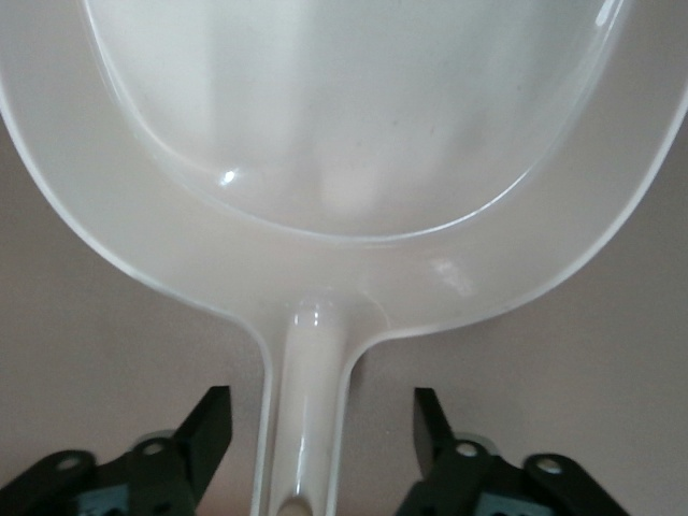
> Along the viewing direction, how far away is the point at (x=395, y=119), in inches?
It's roughly 6.8in from the lens.
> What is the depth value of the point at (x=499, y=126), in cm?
17.0cm, roughly.
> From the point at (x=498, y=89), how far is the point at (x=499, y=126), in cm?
Just about 1.4cm.
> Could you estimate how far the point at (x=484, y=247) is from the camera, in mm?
161mm, roughly.
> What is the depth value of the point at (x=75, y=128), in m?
Roughly 0.146m.
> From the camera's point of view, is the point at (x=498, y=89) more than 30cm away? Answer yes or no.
No
